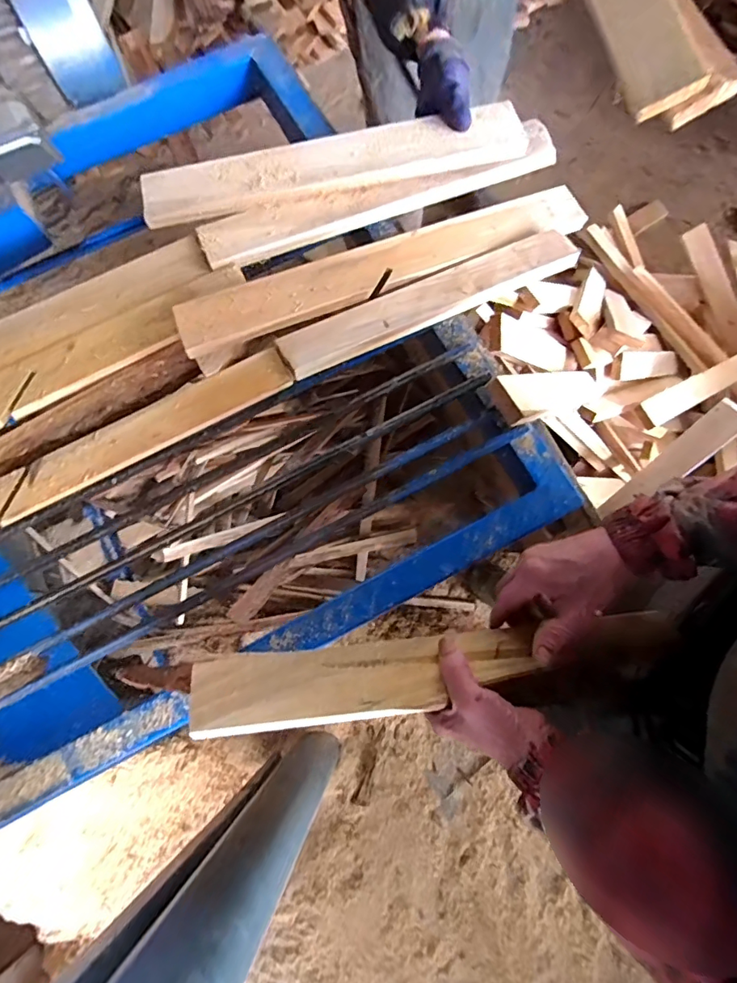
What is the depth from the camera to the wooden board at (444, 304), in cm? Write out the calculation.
Edge pixels: (286, 362), (572, 242)
Real size across the view ≈ 37.2 cm
Size in the image = √((572 - 286)² + (362 - 242)²) = 310 px
Focal length ≈ 480 px
Depth = focal length · real size / size in the image = 480 · 37.2 / 310 = 57.6 cm
